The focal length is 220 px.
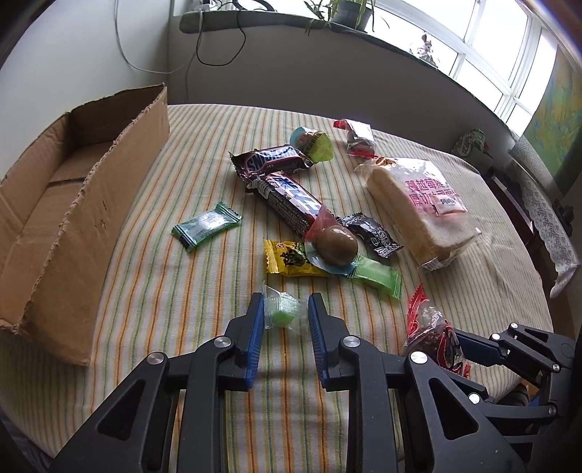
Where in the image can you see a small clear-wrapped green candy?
(281,312)

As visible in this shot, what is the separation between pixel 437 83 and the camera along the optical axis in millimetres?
505

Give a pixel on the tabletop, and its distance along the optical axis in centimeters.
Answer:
(175, 291), 12.0 centimeters

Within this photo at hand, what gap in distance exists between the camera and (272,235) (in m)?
0.159

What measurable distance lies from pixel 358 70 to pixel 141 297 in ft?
2.495

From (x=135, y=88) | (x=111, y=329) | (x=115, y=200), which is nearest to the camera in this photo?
(x=111, y=329)

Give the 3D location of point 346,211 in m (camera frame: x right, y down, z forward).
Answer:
(0.053, -0.026, 0.190)

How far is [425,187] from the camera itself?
177 millimetres

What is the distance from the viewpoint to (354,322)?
0.130 meters

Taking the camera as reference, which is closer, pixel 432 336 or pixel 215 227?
pixel 432 336

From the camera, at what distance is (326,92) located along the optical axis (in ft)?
1.925

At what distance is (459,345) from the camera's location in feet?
0.313

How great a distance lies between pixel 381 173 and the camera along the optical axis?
7.56 inches

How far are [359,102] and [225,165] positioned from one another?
63.5cm

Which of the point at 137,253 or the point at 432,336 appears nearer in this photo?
the point at 432,336

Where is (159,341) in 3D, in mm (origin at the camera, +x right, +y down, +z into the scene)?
(-70, 55, 100)

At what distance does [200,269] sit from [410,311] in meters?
0.133

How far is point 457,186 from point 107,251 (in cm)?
45.2

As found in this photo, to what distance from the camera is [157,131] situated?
17.2 centimetres
